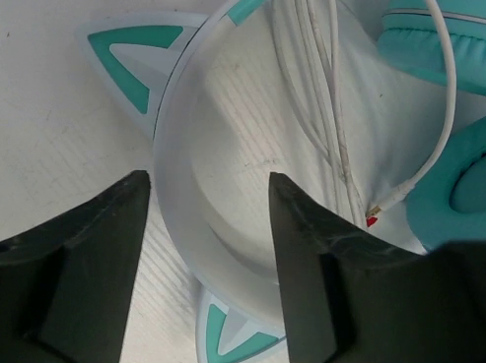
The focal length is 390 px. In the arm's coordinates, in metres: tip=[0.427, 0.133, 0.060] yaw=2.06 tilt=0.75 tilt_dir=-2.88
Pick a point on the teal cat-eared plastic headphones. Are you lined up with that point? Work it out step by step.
Teal cat-eared plastic headphones: at (465, 26)
Where the gripper would land if lowered straight down: (193, 158)
Error right in the picture: about 0.085 m
Error up in the picture: about 0.058 m
Picture right, in the arm's axes = (cos(yaw), sin(yaw)) = (cos(2.06), sin(2.06)) = (-0.470, 0.883)
Picture up, in the arm's axes = (-sin(yaw), cos(yaw)) = (-0.883, -0.470)
Move = error right * picture right + error up * picture up = 0.085 * (-0.470, 0.883) + 0.058 * (-0.883, -0.470) = (-0.091, 0.048) m
New position = tip + move = (0.427, 0.133) + (-0.091, 0.048) = (0.336, 0.181) m
Length of the move = sqrt((-0.091)^2 + 0.048^2) = 0.103 m
Lined up (within 0.02 m)? 0.103 >= 0.02, so no
